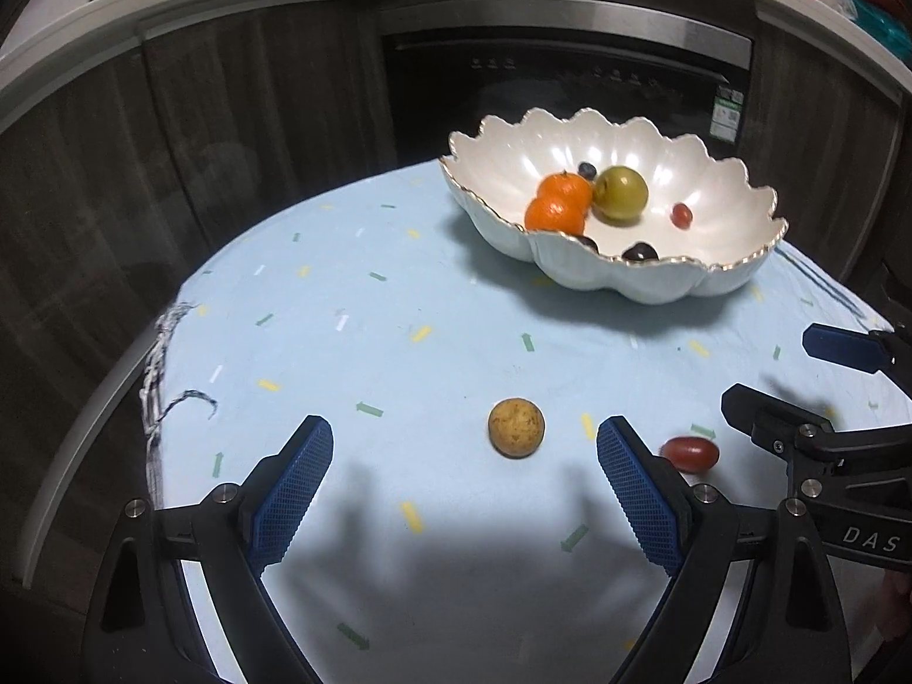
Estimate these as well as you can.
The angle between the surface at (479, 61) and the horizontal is 88 degrees.
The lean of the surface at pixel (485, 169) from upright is 38 degrees.
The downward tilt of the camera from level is 49 degrees.
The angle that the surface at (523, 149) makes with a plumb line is 41 degrees.
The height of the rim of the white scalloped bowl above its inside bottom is 6.0 cm.
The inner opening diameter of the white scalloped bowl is 27.0 cm.
